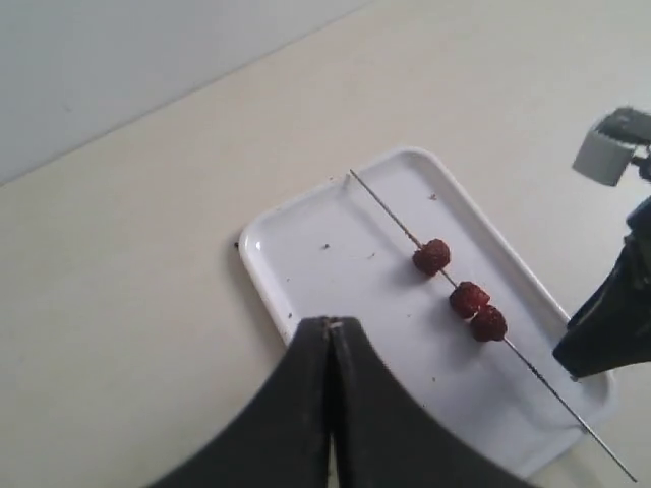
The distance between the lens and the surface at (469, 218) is 0.43m.
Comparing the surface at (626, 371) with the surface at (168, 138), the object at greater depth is the surface at (168, 138).
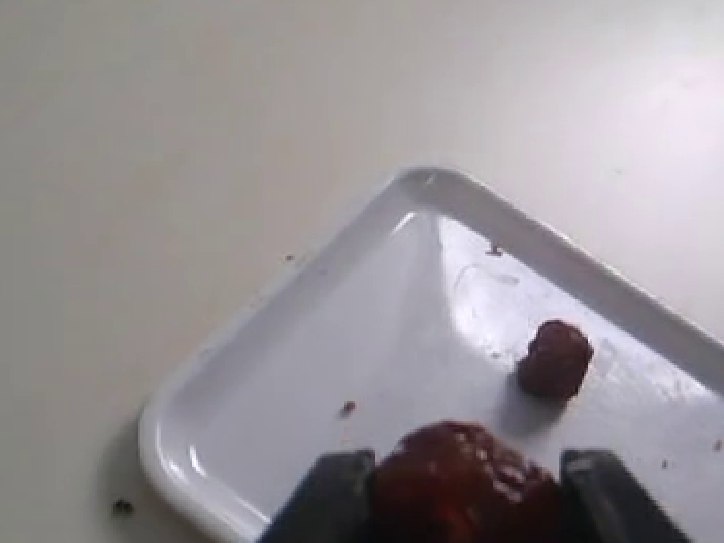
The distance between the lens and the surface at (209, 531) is 0.32m.
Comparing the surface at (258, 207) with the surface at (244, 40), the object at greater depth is the surface at (244, 40).
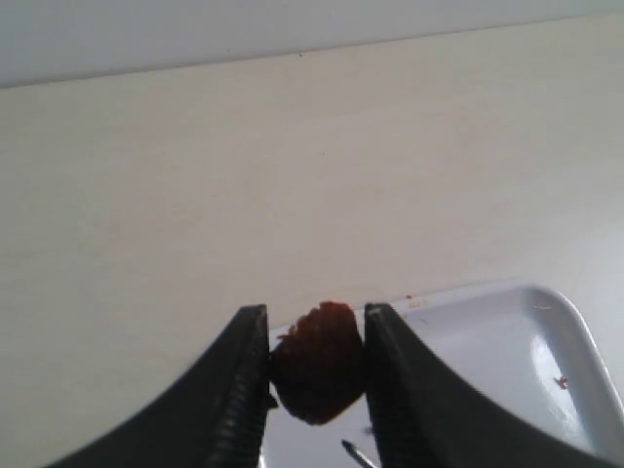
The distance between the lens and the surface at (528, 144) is 0.33m.
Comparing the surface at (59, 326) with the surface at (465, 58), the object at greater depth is the surface at (465, 58).
